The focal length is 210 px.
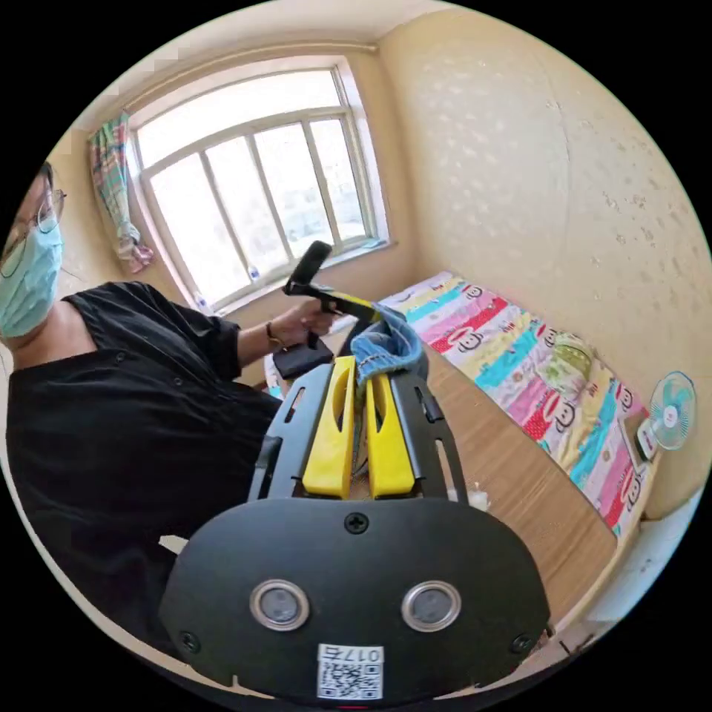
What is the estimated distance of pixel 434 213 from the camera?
1494mm

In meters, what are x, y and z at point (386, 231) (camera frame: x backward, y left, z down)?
(-1.760, -0.288, -1.236)

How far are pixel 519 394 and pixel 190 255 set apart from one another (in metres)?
2.492

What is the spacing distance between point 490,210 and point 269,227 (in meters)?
1.736

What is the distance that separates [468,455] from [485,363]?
0.534 metres

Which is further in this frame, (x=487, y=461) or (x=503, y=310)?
(x=503, y=310)

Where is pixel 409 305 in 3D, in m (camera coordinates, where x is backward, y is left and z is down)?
(-1.536, -0.402, -0.421)

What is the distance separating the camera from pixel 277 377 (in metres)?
1.291

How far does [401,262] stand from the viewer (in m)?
1.998

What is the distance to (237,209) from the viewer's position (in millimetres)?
1258

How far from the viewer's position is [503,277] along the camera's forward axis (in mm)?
1267

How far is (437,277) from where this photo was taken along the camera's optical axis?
1.731 meters

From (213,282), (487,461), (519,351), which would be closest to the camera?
(487,461)

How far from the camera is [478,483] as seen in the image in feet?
2.189

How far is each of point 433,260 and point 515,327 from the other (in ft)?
3.534

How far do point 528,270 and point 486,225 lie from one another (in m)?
0.446

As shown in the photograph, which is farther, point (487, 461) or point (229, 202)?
point (229, 202)

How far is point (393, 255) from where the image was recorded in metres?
1.914

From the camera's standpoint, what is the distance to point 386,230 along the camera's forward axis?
1754 millimetres

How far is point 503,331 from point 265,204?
2039mm

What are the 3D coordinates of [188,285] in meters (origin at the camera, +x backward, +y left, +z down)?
(-1.357, 1.429, -0.636)

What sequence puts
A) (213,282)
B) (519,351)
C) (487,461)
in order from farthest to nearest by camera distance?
(213,282), (519,351), (487,461)

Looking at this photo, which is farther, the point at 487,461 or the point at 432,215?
the point at 432,215
